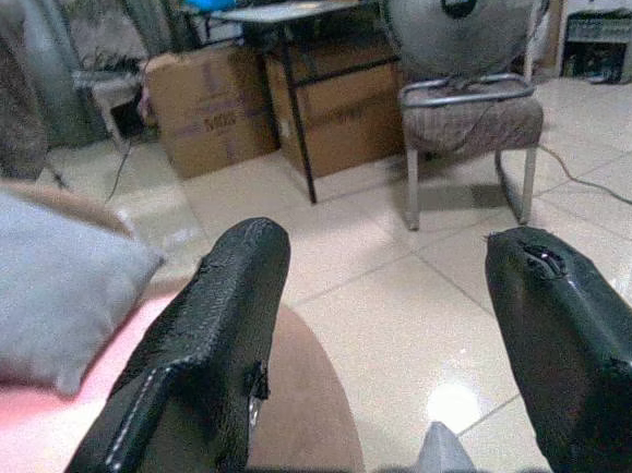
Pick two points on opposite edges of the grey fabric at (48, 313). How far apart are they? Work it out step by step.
True size: about 20.6 cm
Edge pixels: (23, 382), (82, 223)
Apparent size = sqrt((82 - 23)^2 + (382 - 223)^2) = 170 px
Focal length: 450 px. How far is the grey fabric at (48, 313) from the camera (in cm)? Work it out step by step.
Distance from the camera = focal length * true size / apparent size = 450 * 20.6 / 170 = 54.5 cm
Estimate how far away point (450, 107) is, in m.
1.300
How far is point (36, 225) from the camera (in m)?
0.543
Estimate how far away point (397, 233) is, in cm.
149.2
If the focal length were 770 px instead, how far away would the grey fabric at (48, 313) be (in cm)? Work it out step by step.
Distance from the camera = focal length * true size / apparent size = 770 * 20.6 / 170 = 93.3 cm
